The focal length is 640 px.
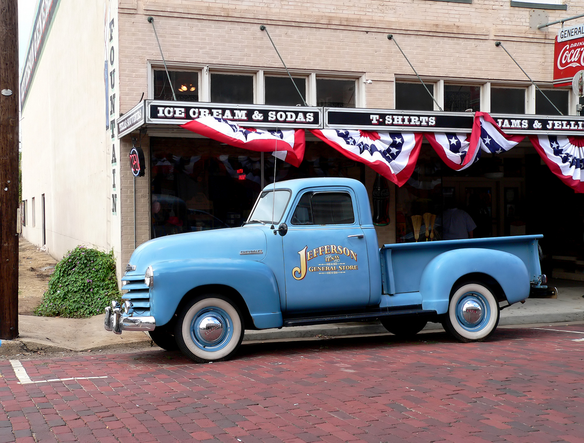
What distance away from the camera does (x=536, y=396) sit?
229 inches

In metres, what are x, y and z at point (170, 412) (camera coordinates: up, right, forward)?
(-1.62, -1.02, 5.40)

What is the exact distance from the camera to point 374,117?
10664mm

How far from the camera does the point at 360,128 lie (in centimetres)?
1062

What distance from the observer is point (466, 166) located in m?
11.1

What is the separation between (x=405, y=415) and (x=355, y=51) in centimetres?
929

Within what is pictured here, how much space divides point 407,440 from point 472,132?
24.7 ft

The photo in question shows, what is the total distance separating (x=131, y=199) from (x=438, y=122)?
5.63 m

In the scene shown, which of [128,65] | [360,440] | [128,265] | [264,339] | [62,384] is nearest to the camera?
[360,440]

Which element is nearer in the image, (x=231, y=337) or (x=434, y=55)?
(x=231, y=337)

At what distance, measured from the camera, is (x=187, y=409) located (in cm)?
549

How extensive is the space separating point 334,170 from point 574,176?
4.51 meters

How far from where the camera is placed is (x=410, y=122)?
10852mm

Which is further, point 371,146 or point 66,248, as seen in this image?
point 66,248

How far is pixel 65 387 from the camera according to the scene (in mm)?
6348

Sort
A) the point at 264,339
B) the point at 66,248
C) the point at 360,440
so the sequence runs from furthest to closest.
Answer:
1. the point at 66,248
2. the point at 264,339
3. the point at 360,440

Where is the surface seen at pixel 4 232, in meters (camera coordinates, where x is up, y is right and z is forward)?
(-0.15, -3.88, 8.64)

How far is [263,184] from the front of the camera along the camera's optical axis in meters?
12.4

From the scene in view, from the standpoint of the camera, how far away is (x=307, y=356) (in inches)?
309

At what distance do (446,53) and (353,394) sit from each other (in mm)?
9712

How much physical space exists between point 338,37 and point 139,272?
7510 millimetres

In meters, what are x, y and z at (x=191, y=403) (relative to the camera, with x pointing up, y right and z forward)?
(-1.61, -0.90, 5.69)
